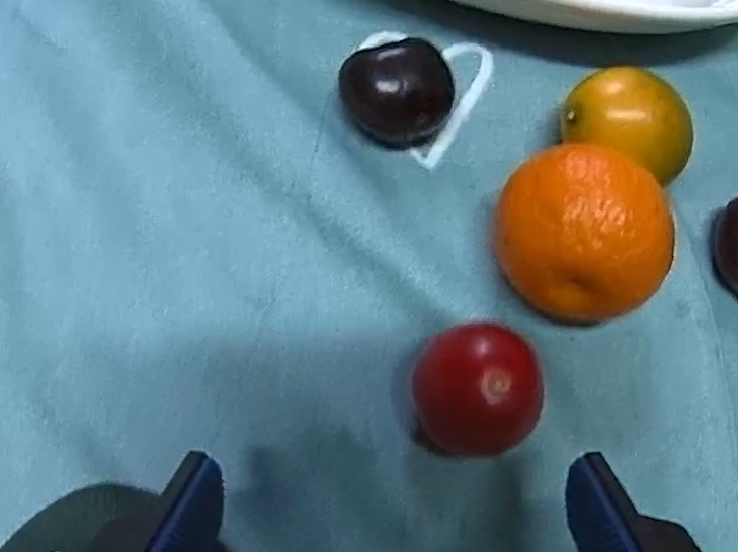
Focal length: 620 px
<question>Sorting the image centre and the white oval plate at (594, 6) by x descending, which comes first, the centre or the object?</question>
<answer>the object</answer>
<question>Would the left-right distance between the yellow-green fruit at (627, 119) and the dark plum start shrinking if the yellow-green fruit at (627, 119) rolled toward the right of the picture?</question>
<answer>no</answer>
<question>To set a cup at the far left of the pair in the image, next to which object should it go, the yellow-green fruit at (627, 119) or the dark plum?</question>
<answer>the dark plum</answer>
